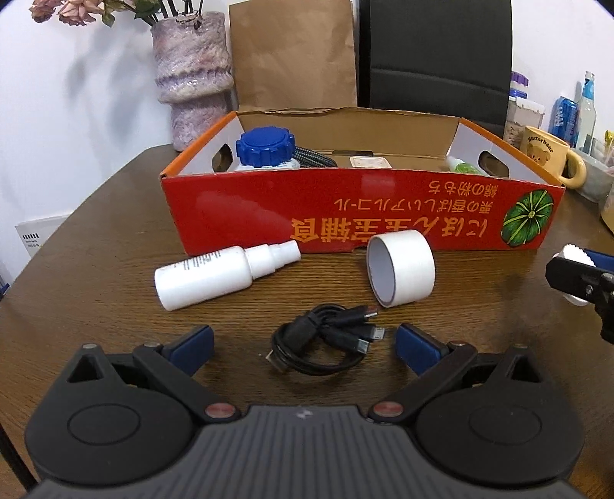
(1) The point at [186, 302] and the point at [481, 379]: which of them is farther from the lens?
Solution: The point at [186, 302]
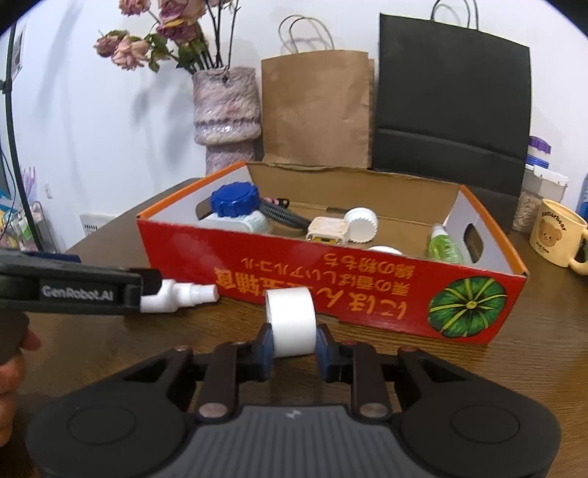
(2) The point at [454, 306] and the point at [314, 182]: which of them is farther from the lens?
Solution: The point at [314, 182]
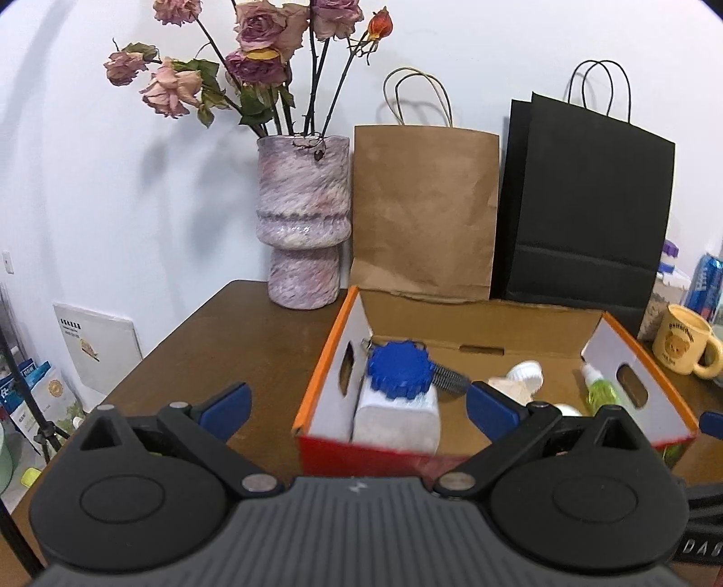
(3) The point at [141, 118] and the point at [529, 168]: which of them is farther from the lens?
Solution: The point at [141, 118]
